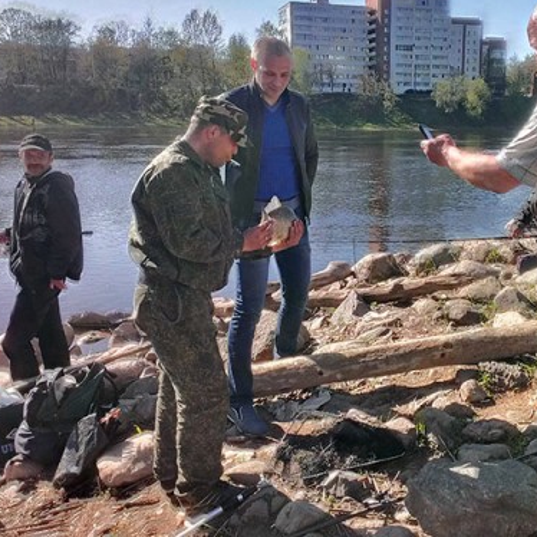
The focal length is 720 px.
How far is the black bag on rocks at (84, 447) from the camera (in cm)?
371.1
